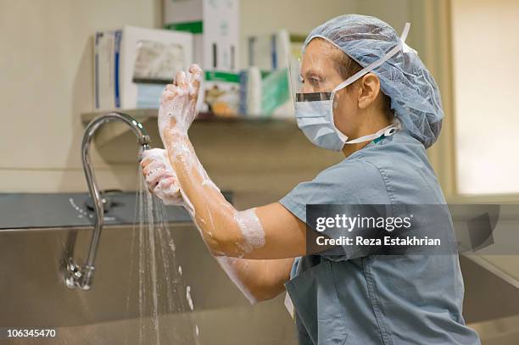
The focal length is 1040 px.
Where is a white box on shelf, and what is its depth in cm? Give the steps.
Pixel: (136, 65)
Endpoints: (94, 89), (192, 35)
Apparent size = √((192 − 94)² + (89 − 35)²) = 112 px
True size ≈ 26.2 cm
Depth = focal length × true size / apparent size = 1040 × 26.2 / 112 = 243.3 cm
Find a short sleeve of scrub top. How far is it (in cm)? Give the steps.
Pixel: (340, 192)
Endpoints: (299, 219), (380, 173)
Apparent size = √((380 − 299)² + (219 − 173)²) = 93 px
True size ≈ 14.7 cm
Depth = focal length × true size / apparent size = 1040 × 14.7 / 93 = 164.4 cm
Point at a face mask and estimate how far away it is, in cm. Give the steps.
Pixel: (324, 106)
Endpoints: (307, 136), (409, 26)
Apparent size = √((409 − 307)² + (136 − 26)²) = 150 px
True size ≈ 26.2 cm
Depth = focal length × true size / apparent size = 1040 × 26.2 / 150 = 181.7 cm
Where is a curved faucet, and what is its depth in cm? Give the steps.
Pixel: (89, 268)
Endpoints: (75, 286), (118, 114)
Apparent size = √((118 − 75)² + (286 − 114)²) = 177 px
True size ≈ 38.4 cm
Depth = focal length × true size / apparent size = 1040 × 38.4 / 177 = 225.6 cm
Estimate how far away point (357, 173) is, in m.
1.657
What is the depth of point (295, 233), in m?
1.657
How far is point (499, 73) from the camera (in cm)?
254.1
